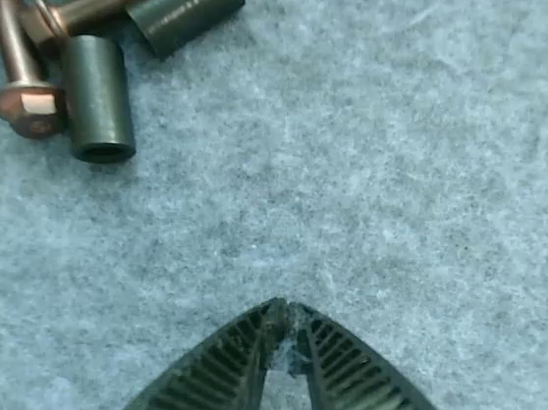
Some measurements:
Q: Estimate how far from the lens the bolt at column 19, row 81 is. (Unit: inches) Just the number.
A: 5.1
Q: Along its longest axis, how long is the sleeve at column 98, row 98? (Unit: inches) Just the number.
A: 1.5
